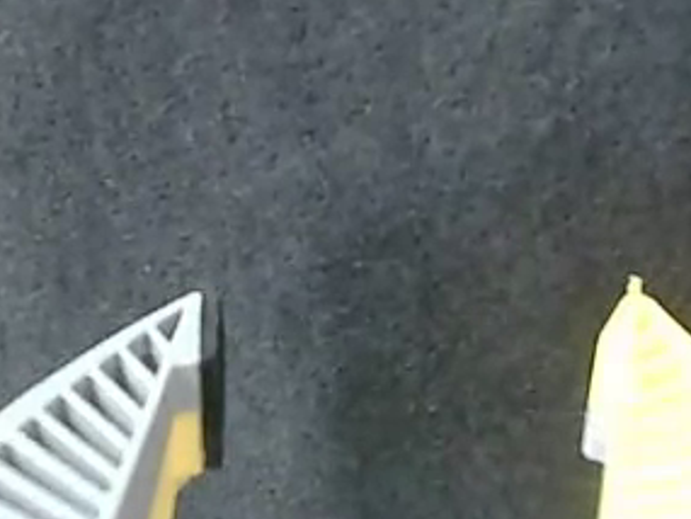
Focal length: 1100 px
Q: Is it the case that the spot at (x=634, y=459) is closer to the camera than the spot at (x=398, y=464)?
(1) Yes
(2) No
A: 1
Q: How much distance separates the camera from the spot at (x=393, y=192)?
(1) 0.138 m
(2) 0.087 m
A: 1
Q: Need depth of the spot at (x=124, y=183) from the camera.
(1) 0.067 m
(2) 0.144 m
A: 2
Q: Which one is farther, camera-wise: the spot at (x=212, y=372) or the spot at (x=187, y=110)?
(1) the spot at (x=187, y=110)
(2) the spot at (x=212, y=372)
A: 1
